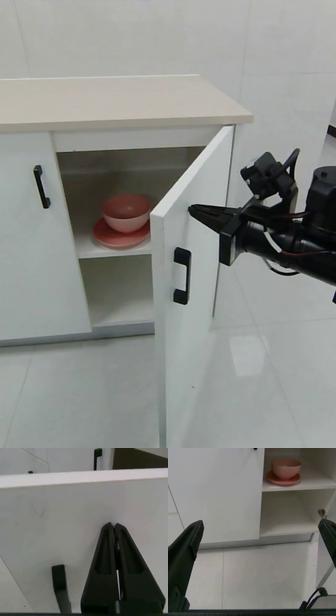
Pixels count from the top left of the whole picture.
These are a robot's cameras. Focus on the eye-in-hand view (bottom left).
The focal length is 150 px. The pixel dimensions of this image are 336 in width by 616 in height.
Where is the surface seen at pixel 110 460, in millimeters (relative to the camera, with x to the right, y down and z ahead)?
(76, -212, 440)

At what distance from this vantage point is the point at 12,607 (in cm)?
76.1

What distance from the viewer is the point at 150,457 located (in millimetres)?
331

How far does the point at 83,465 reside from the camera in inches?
22.19

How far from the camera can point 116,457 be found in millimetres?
410

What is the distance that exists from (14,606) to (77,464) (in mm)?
704

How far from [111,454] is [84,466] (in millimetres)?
159

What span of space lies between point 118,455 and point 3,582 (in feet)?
2.765

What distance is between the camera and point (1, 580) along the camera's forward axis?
2.860 feet

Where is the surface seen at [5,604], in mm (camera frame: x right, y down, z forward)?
(-373, 346, 774)

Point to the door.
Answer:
[48,518]

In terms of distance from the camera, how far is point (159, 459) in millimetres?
318

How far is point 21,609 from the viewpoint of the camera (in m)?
0.736

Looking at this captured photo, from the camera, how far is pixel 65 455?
0.637 meters

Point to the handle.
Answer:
(61, 587)
